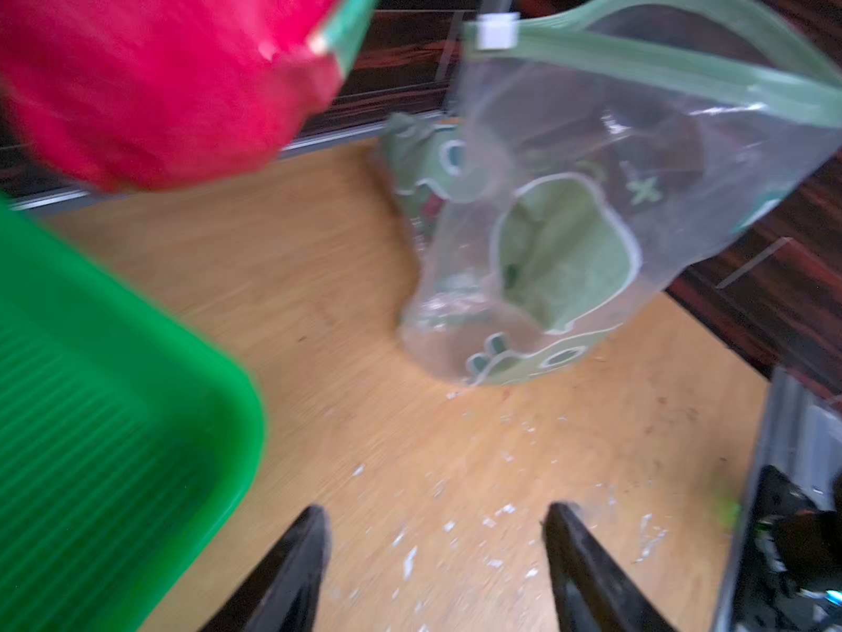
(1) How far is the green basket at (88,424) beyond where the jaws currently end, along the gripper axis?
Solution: About 14.4 cm, forward only.
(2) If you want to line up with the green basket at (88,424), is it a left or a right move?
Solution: Easy: left.
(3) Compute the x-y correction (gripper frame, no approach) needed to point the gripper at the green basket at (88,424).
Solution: It's 25.9 cm left and 9.9 cm down in the gripper's frame.
